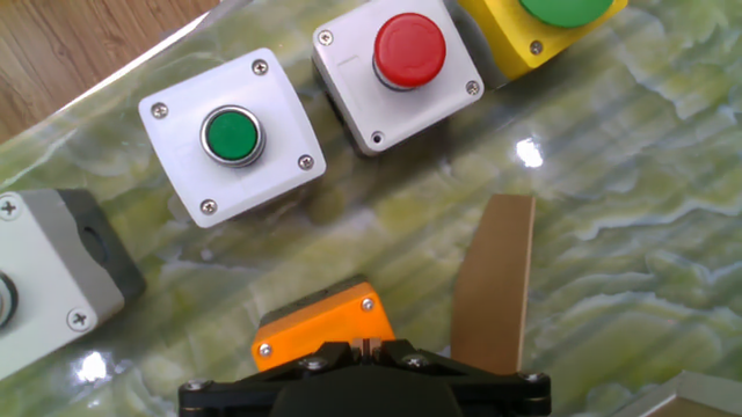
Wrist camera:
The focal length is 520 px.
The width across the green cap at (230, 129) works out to 1 inch.
